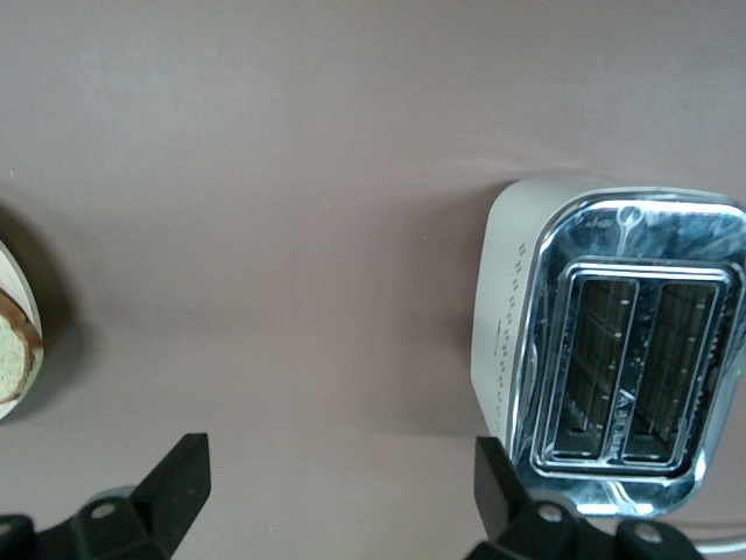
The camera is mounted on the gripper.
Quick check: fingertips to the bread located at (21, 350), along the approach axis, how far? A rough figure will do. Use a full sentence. Measured along the approach axis, the fingertips are short of the bread located at (21, 350) by 28 centimetres.
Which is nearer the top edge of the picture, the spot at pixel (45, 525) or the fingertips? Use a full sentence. The fingertips are nearer the top of the picture than the spot at pixel (45, 525).
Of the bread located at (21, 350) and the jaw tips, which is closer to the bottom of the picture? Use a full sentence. The jaw tips are nearer the bottom of the picture than the bread located at (21, 350).
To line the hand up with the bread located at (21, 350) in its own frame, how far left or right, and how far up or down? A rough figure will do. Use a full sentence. To line the gripper up with the bread located at (21, 350) in its own frame, it should move 34 centimetres to the left and 4 centimetres down.
